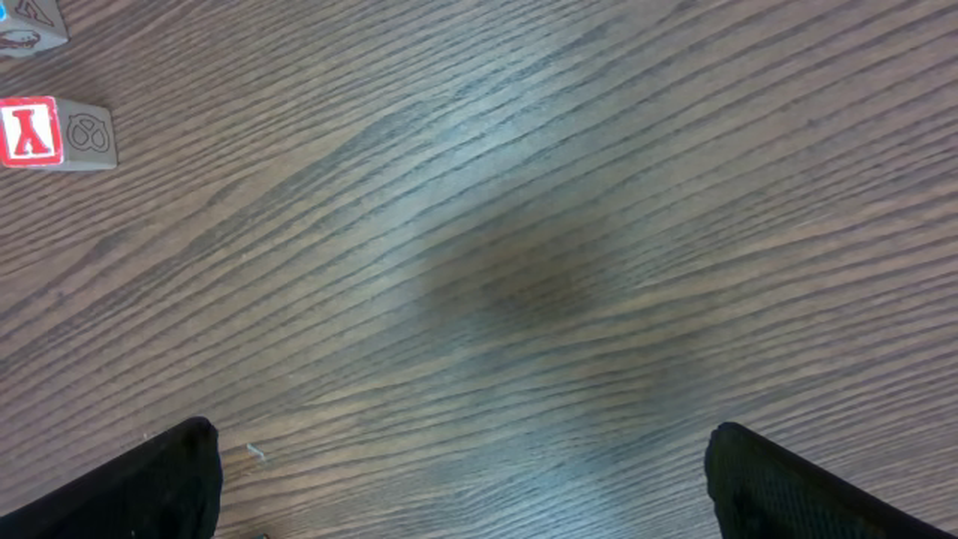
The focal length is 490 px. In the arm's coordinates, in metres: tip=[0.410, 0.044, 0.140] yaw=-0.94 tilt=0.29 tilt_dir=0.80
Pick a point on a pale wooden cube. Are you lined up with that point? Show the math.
Pale wooden cube: at (57, 129)
Going straight down, the gripper lands at: (491, 296)
Error right in the image ≈ -0.193 m
Error up in the image ≈ 0.078 m
Image right, in the arm's axes = (cos(yaw), sin(yaw)) = (cos(-0.94), sin(-0.94)) = (0.590, -0.808)
Image up, in the arm's axes = (-sin(yaw), cos(yaw)) = (0.808, 0.590)
Move = error right × image right + error up × image up = -0.193 × (0.590, -0.808) + 0.078 × (0.808, 0.590) = (-0.051, 0.202) m
Target = tip + move = (0.410, 0.044) + (-0.051, 0.202) = (0.359, 0.246) m
Distance to move = √((-0.051)² + 0.202²) = 0.208 m
Lined up (within 0.02 m)? 0.208 ≥ 0.02, so no
